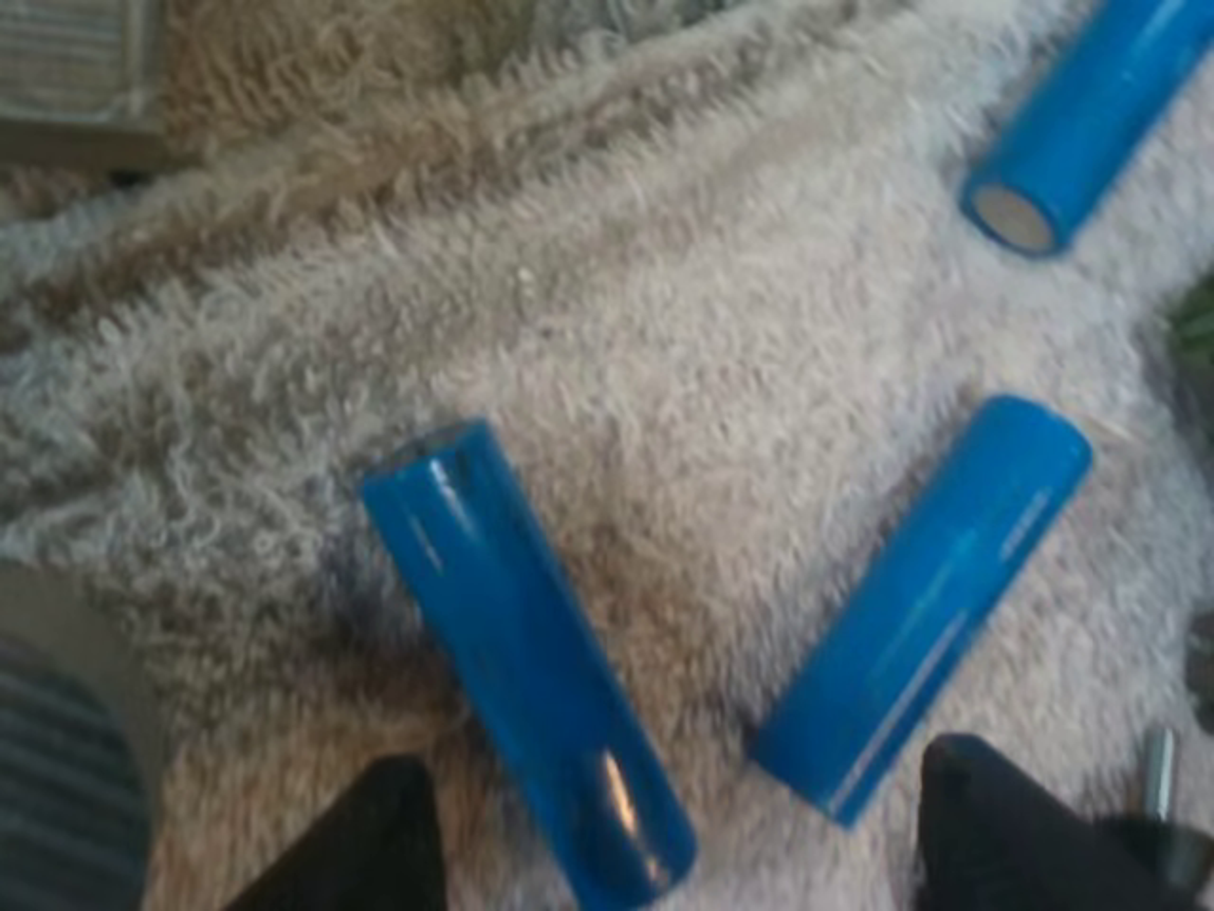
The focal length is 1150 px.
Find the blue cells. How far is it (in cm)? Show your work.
Location: (522, 657)
Opposite edges: (473, 707), (596, 644)
Apparent span = sqrt((596 - 473)^2 + (707 - 644)^2) = 138 px
Physical span ≈ 1.7 cm
Depth = focal length * physical span / apparent span = 1150 * 1.7 / 138 = 14.2 cm
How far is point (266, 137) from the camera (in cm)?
13.9
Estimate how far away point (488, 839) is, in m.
0.156
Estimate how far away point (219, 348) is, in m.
0.139
